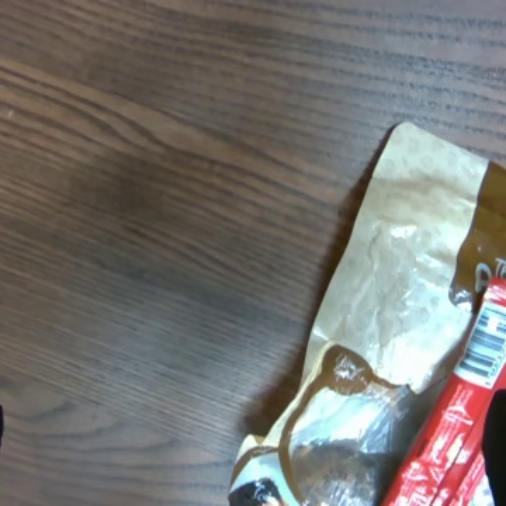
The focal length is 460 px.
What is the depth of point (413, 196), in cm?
19.7
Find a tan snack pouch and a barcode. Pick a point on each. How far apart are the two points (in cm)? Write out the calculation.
Tan snack pouch: pixel (463, 224), depth ≈ 19.0 cm
Barcode: pixel (496, 328), depth ≈ 17.4 cm
Gap across the image ≈ 4.1 cm
Depth gap = 19.0 - 17.4 = 1.6 cm
Straight-line distance = √(gap across the image² + depth gap²) = √(4.1² + 1.6²) = 4.4 cm
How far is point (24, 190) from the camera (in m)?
0.218
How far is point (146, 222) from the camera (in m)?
0.216
